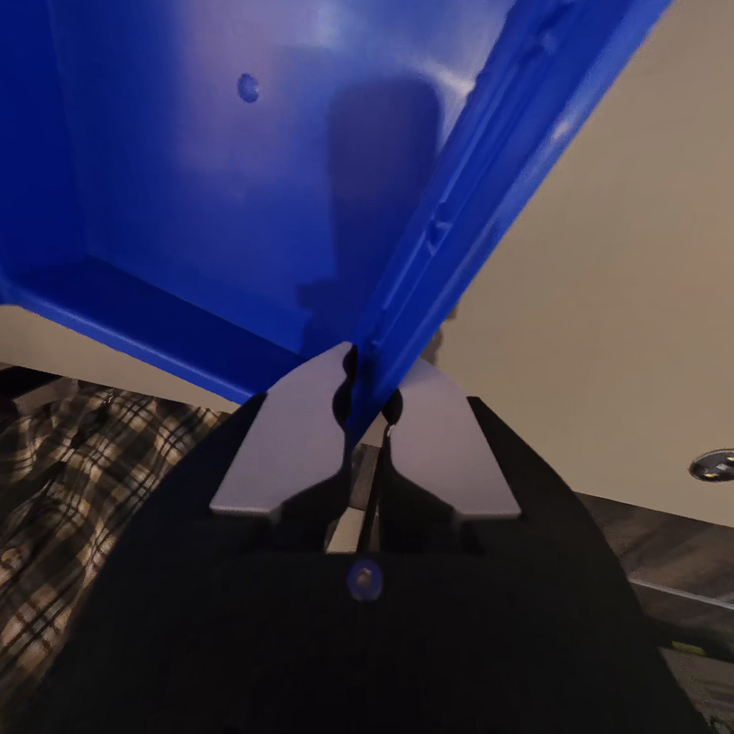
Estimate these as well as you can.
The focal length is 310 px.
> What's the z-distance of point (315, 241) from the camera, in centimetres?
I'd say 17.0 centimetres.
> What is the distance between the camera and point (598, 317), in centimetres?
About 16.9 centimetres.
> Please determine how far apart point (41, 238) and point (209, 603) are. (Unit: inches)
Just about 9.2 inches.
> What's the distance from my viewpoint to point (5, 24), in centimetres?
I'd estimate 12.8 centimetres.
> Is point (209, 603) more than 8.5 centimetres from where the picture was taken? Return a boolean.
false
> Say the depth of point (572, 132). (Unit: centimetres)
Looks like 5.7 centimetres.
